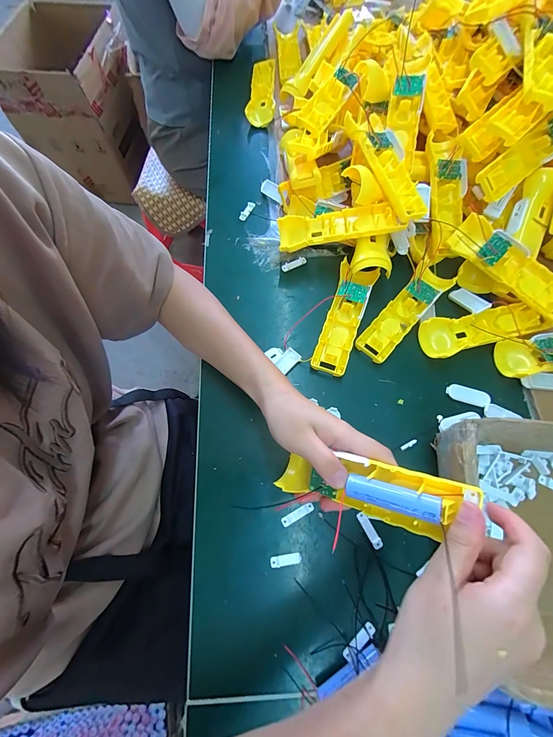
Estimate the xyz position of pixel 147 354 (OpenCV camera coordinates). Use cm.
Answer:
(-49.1, -5.5, 117.7)

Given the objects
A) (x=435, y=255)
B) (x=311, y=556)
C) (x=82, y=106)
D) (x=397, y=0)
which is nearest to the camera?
(x=311, y=556)

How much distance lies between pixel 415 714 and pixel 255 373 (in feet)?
0.814

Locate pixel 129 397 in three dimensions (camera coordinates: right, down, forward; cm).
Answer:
(-21.2, 4.2, 44.4)

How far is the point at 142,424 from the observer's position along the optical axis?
1.412ft

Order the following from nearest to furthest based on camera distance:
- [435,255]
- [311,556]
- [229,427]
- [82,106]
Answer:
[311,556] → [229,427] → [435,255] → [82,106]

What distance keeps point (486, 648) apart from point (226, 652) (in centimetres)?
23.5

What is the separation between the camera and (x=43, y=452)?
24.7 cm

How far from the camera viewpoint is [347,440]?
0.858 feet

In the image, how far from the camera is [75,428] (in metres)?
0.265

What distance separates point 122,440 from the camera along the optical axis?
402 millimetres

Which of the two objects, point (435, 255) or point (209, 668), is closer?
point (209, 668)

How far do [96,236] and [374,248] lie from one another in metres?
0.311

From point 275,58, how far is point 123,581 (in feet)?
2.863

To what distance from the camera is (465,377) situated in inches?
14.97

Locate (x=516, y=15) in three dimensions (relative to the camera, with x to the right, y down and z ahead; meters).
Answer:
(0.302, -0.444, 0.389)

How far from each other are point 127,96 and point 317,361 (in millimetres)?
1436

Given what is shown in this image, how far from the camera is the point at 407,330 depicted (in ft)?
1.286

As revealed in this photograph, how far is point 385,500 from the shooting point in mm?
224

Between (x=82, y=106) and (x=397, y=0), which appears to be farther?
(x=82, y=106)

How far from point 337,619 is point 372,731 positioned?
13.6 cm

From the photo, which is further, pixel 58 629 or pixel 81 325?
pixel 58 629

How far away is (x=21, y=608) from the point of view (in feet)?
0.716
